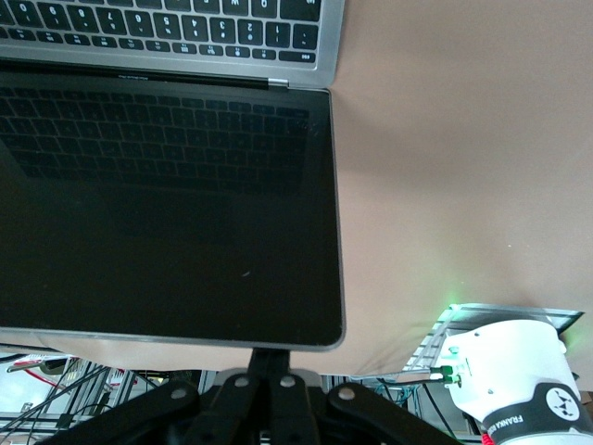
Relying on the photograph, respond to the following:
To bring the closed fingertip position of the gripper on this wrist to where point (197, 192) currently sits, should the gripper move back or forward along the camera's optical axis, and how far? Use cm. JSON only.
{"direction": "forward", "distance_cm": 3.1}

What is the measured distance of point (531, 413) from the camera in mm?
432

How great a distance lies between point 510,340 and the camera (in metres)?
0.490

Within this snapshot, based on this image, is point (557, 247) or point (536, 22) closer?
point (536, 22)

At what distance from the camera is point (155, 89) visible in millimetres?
261

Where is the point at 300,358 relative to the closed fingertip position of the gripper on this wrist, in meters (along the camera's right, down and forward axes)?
(0.014, 0.172, 0.454)

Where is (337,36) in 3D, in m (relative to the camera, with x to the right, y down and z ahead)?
(0.027, -0.129, 0.246)

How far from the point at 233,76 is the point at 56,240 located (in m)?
0.168

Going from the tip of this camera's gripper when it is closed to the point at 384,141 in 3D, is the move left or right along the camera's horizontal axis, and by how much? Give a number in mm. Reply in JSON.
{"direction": "right", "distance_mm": 86}

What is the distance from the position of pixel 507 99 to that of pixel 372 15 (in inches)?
5.16

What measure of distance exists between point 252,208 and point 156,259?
0.054 meters

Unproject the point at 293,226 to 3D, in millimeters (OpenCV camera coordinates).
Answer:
(-3, 1, 182)

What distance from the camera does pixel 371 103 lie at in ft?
0.946

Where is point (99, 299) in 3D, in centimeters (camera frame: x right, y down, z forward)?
(-8.3, 3.2, 14.8)

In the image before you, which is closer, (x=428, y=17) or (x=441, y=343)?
(x=428, y=17)

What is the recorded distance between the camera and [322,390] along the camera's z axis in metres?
0.122

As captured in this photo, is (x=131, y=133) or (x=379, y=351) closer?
(x=131, y=133)

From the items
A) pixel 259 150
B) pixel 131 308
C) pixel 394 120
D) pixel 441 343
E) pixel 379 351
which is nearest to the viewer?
pixel 131 308

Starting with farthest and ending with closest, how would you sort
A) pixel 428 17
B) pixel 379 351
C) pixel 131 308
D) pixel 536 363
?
pixel 379 351
pixel 536 363
pixel 428 17
pixel 131 308

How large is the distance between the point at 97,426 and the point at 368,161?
28.5 centimetres

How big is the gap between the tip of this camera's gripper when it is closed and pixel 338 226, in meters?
0.069

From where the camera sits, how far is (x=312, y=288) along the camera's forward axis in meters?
0.159

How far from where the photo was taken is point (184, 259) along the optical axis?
0.542 ft

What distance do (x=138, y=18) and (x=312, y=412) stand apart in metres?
0.261

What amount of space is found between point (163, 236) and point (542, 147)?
0.324m

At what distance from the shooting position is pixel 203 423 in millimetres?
90

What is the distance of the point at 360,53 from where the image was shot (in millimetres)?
261
